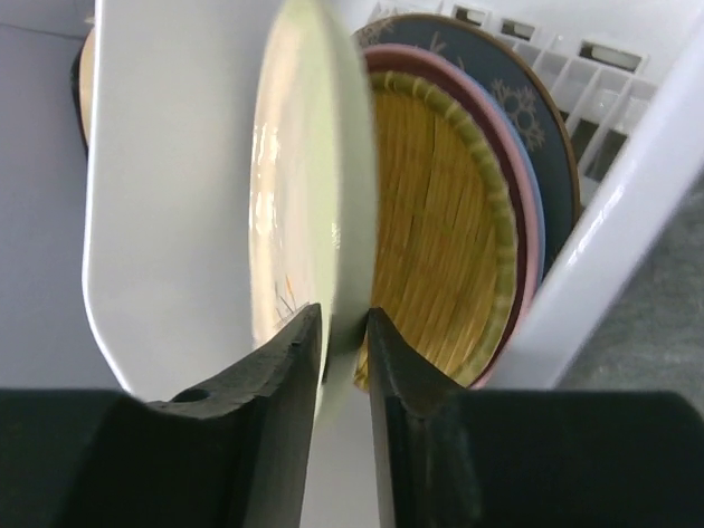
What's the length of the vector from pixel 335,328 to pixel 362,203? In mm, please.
42 millimeters
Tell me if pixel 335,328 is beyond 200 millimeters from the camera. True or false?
false
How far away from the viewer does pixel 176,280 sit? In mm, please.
339 millimeters
